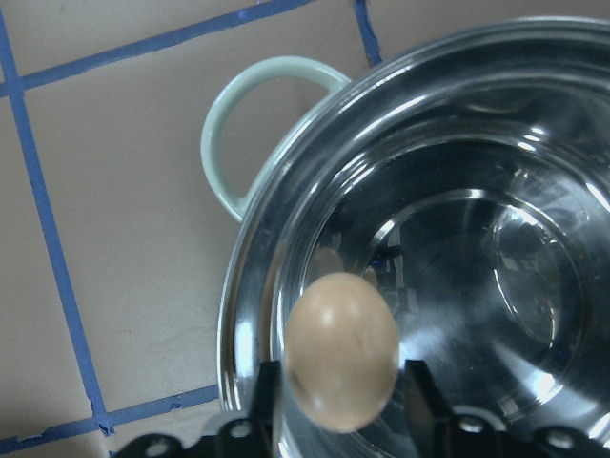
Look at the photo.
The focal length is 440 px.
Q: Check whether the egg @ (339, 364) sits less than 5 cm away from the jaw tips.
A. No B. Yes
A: B.
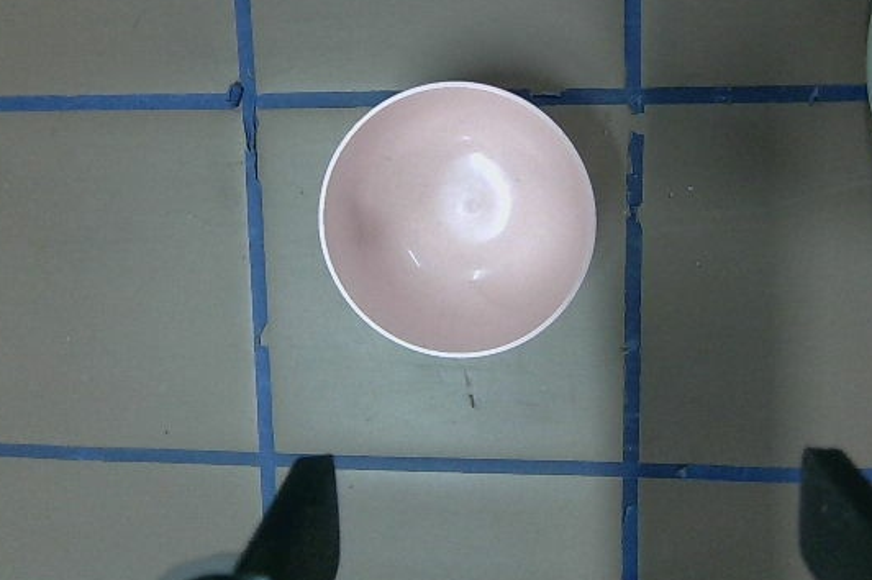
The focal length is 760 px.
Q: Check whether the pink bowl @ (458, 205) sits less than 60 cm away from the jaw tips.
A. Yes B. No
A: A.
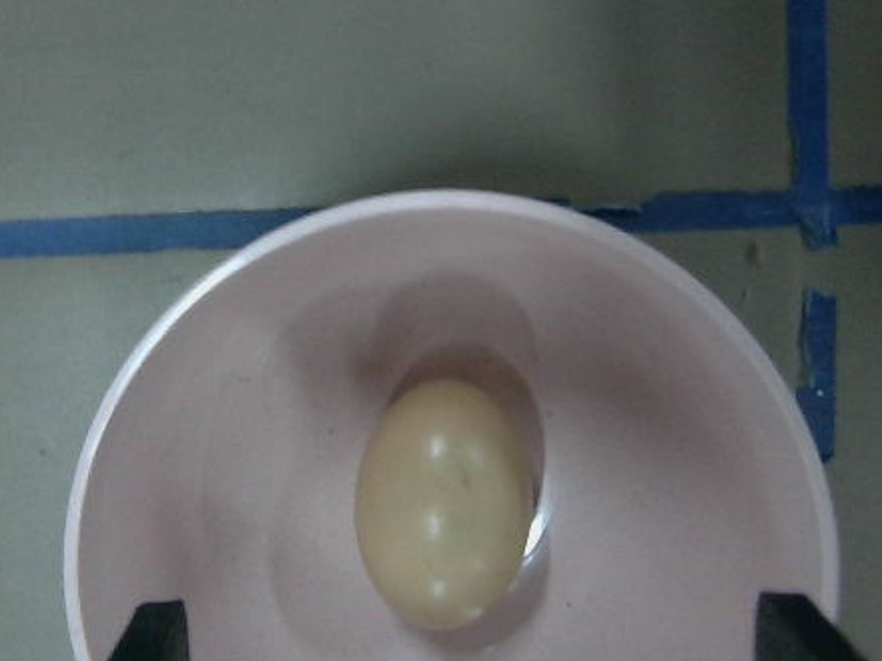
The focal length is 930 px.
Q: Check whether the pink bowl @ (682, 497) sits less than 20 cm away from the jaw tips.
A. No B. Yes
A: B.
